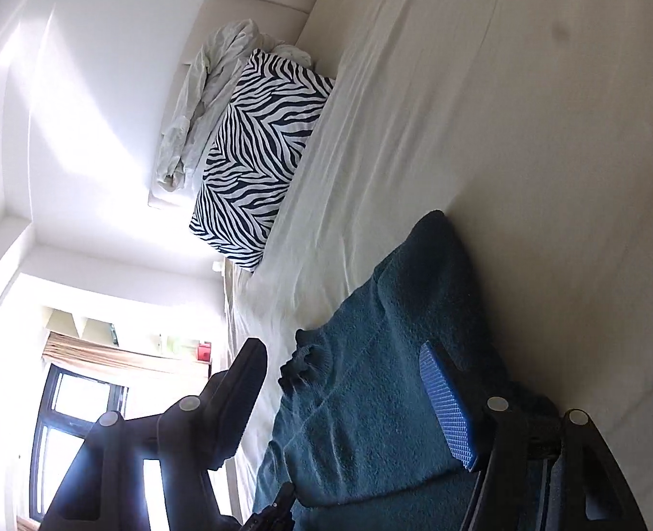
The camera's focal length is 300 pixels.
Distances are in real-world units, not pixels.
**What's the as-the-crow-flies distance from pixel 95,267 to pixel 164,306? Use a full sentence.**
Measured point to point, pixel 95,267 and pixel 164,306 are 761 mm apart.

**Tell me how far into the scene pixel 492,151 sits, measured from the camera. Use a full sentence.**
In this image, the depth of pixel 492,151 is roughly 157 mm.

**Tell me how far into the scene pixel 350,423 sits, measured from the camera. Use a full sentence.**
The distance from the camera to pixel 350,423 comes out to 247 mm.

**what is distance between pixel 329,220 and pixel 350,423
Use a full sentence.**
As the crow flies, pixel 329,220 to pixel 350,423 is 247 mm.

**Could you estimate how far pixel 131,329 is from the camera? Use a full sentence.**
The depth of pixel 131,329 is 2278 mm.

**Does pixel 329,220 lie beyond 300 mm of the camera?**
yes

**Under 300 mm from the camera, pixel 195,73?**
no

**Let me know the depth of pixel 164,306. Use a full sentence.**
In camera coordinates, pixel 164,306 has a depth of 2093 mm.

